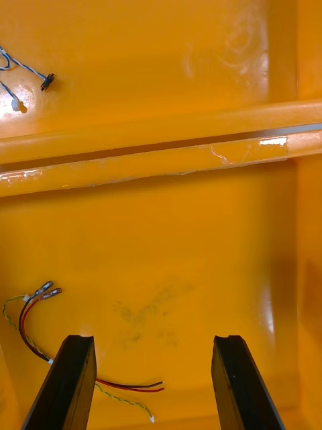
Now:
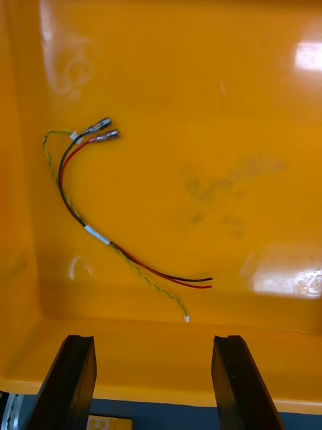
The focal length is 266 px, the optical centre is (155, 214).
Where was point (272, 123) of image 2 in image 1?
[172, 260]
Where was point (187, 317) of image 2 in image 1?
[152, 417]
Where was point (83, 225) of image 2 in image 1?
[47, 360]
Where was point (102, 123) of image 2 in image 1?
[44, 288]
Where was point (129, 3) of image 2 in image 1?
[47, 207]
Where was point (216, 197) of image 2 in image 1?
[146, 319]
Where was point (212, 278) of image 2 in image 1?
[162, 381]
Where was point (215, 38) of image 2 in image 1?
[113, 216]
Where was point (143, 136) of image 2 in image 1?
[79, 288]
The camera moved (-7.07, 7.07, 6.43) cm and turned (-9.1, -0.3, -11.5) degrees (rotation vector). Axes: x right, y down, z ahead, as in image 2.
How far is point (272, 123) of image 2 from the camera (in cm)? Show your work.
Same point in image 1: (172, 260)
Lens distortion: small
Corrected for the turn = (172, 260) rotated by (9.1, 0.3, 11.5) degrees = (168, 220)
Parallax in x = 168 - 272 = -104 px
Pixels from centre = 168 - 155 = 13 px
Depth = (focal length · move right - pixels from centre · move ahead) / parallax = (266 · (-7.07) - 13 · 6.43) / (-104) = (-1880.62 - 83.59) / (-104) = -1964.21 / (-104) = 18.9 cm
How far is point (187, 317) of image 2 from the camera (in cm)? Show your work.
Same point in image 1: (152, 417)
Lens distortion: too large to triangulate
Depth by eye ≈ 24.9 cm
